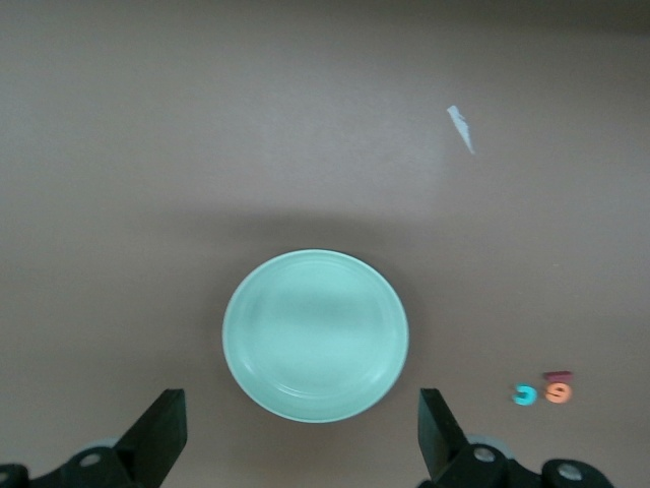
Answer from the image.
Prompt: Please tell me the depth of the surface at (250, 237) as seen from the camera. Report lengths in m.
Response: 0.43 m, roughly.

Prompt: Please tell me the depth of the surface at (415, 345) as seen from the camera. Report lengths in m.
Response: 0.45 m, roughly.

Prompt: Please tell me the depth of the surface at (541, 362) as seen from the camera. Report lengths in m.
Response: 0.46 m, roughly.

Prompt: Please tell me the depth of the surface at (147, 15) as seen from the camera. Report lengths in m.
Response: 0.39 m, roughly.

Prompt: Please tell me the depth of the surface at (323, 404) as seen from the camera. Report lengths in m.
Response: 0.45 m, roughly.

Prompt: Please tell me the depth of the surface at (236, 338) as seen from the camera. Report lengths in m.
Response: 0.43 m, roughly.

